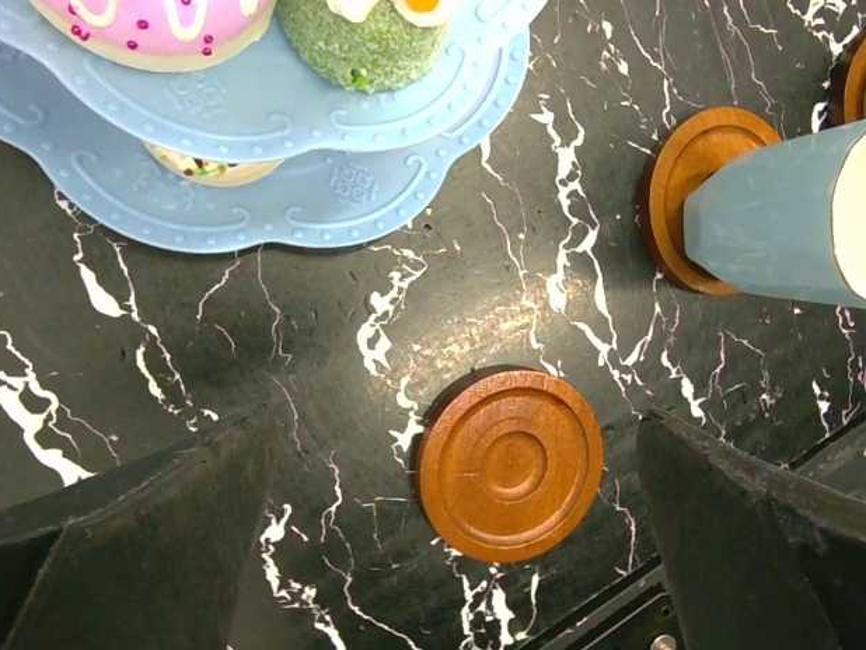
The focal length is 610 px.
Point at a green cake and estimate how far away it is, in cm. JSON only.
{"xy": [373, 55], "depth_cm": 17.7}
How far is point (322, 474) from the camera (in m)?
0.311
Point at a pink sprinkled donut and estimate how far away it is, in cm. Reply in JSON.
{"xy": [163, 35], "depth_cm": 14.9}
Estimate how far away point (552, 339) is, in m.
0.344
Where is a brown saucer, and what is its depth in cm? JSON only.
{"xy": [510, 462], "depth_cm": 33.9}
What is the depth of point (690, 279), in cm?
35.5
